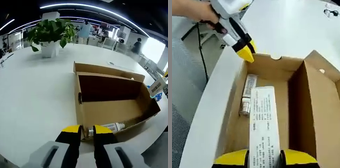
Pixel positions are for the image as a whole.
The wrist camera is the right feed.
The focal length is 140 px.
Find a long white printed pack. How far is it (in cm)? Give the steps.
Pixel: (264, 132)
Endpoints: (249, 142), (279, 141)
Size in the image = sqrt((279 - 249)^2 + (142 - 141)^2) = 30 px
True size: about 2.6 cm
Distance = focal length * true size / size in the image = 140 * 2.6 / 30 = 12.1 cm
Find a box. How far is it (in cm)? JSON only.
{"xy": [324, 112], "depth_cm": 28.4}
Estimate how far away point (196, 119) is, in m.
0.314
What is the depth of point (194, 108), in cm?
36.1
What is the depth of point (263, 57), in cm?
35.5
